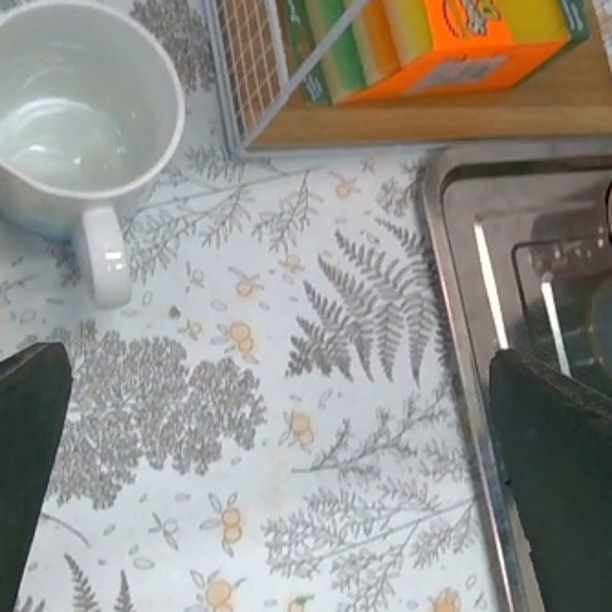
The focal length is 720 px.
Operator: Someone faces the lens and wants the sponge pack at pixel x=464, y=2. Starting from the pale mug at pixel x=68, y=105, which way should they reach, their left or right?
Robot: left
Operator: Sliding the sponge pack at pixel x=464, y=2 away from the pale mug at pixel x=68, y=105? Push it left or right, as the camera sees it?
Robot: right
